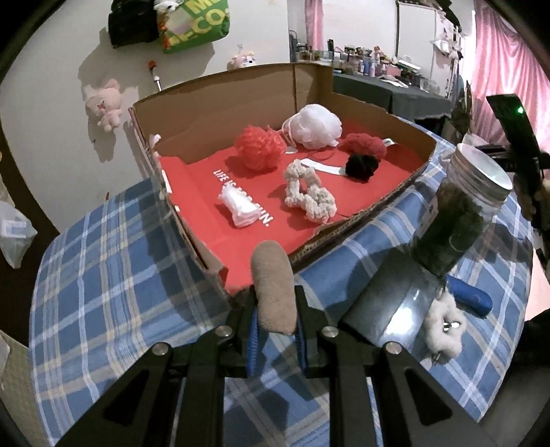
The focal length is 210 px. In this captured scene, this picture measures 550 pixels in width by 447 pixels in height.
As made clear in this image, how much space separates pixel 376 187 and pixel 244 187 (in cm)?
17.4

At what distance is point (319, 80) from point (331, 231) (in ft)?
1.172

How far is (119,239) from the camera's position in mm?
223

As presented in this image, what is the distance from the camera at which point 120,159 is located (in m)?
0.859

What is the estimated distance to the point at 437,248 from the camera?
14.0 cm

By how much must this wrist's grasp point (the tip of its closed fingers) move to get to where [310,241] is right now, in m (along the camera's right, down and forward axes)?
(0.028, -0.032, 0.040)

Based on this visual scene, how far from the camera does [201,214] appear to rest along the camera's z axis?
207 mm

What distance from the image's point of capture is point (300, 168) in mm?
229

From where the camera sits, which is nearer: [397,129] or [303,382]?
[303,382]

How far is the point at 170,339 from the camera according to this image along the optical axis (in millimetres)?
147

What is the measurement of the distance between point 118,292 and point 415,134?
18.10 inches

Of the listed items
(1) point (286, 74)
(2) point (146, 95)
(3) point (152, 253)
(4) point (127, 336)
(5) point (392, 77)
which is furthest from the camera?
(5) point (392, 77)

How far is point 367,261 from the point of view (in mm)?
183

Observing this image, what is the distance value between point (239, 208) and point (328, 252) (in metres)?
0.097

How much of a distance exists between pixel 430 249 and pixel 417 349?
3.40 inches

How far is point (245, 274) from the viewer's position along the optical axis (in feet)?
0.522

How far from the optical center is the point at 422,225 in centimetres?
15.5

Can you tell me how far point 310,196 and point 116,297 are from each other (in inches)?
9.29

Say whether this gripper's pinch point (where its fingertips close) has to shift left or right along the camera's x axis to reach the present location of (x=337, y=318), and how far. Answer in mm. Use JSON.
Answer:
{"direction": "right", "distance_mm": 49}

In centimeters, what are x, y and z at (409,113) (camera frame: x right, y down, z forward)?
(74.4, -69.2, 84.3)

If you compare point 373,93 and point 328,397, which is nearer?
point 328,397

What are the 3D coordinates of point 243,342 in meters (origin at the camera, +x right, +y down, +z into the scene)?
(-0.012, 0.040, 0.073)

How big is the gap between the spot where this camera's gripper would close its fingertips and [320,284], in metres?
0.055

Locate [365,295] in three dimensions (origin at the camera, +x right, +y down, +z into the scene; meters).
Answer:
(0.048, 0.030, 0.101)

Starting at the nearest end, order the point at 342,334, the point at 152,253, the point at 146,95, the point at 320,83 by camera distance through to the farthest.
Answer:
the point at 342,334 < the point at 152,253 < the point at 320,83 < the point at 146,95

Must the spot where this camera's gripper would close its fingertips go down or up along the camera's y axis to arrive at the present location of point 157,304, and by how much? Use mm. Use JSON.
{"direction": "down", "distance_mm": 27}
